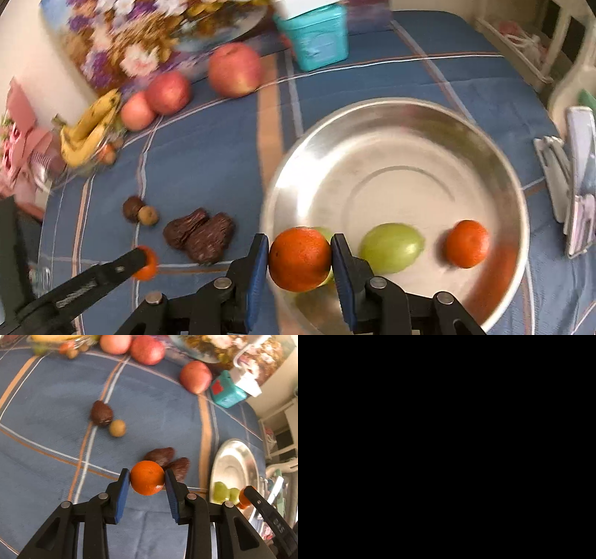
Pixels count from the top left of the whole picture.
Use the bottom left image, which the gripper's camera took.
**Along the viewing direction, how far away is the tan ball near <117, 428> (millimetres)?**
Roughly 170 millimetres.

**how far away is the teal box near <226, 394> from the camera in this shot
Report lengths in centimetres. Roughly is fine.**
Roughly 27 centimetres.

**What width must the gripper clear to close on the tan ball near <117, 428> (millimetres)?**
Roughly 25 millimetres.

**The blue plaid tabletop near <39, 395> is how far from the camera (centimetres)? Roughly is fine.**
Roughly 16 centimetres.

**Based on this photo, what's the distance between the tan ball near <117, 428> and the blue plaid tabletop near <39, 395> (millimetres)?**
Roughly 161 millimetres.

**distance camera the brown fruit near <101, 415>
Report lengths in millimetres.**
Roughly 164 millimetres.

